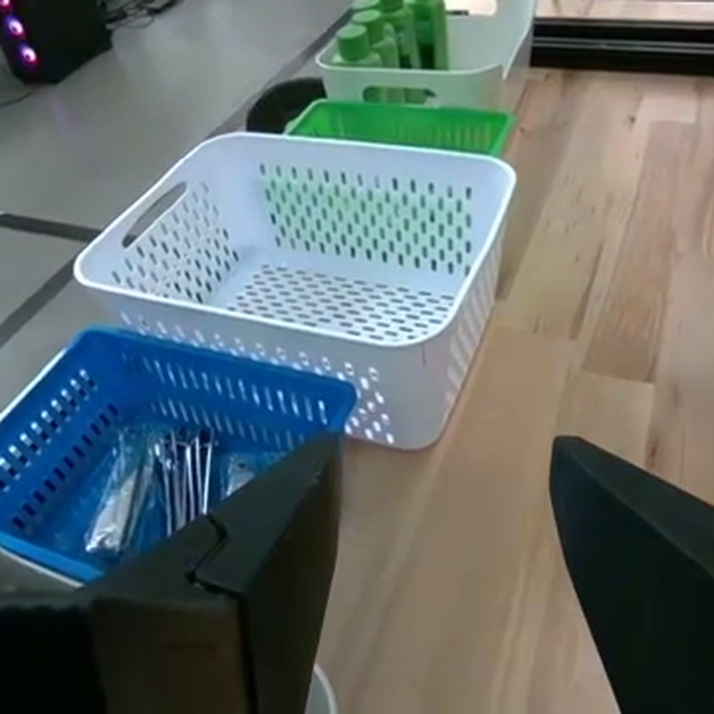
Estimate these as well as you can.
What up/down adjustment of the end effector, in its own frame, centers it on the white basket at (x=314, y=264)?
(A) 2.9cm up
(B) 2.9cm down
(B) 2.9cm down
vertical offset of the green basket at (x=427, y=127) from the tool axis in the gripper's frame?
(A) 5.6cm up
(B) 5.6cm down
(A) 5.6cm up
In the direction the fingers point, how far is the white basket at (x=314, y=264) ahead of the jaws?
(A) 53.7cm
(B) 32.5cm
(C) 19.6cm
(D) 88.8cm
(B) 32.5cm
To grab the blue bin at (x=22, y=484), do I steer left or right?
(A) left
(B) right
(A) left
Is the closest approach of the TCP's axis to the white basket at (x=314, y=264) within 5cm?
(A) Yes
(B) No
(B) No
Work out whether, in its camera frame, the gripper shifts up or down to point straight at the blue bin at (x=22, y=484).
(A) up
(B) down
(B) down
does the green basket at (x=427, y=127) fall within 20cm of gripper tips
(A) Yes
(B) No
(B) No
